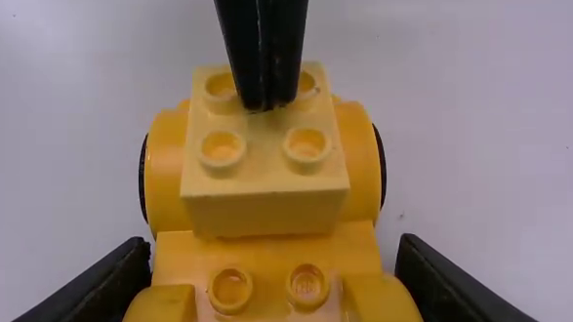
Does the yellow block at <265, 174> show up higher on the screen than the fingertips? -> Yes
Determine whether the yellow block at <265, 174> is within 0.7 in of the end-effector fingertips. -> No
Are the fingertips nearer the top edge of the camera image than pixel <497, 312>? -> Yes
